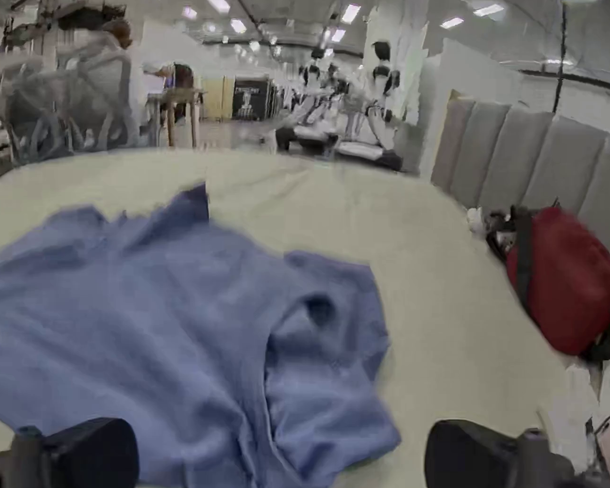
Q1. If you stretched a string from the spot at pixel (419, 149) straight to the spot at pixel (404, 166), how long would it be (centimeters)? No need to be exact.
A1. 43 cm.

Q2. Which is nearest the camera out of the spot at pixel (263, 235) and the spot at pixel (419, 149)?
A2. The spot at pixel (263, 235).

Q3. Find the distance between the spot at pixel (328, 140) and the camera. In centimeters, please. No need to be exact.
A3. 354 cm.

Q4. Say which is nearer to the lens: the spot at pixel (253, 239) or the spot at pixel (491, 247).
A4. The spot at pixel (253, 239).

